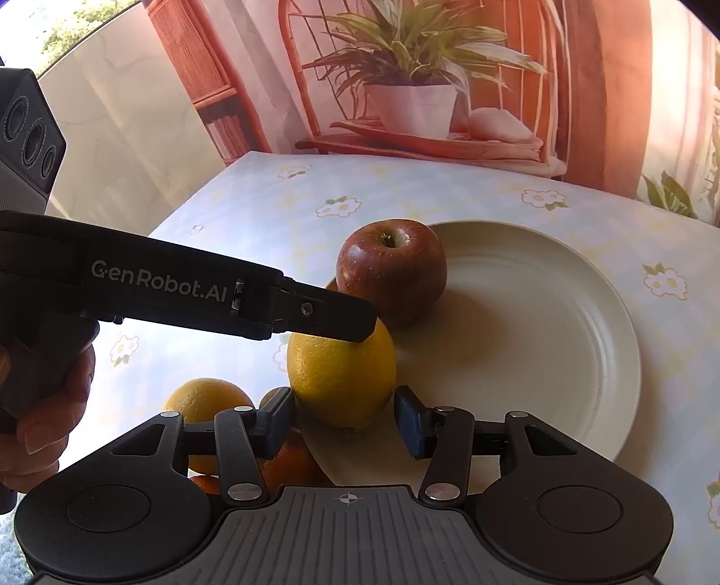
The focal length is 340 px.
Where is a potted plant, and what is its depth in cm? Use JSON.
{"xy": [411, 56], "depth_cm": 33.6}
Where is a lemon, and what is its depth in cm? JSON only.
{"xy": [343, 382], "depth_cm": 12.6}
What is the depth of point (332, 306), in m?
0.116
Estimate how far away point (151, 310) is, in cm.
9.3
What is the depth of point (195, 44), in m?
0.450
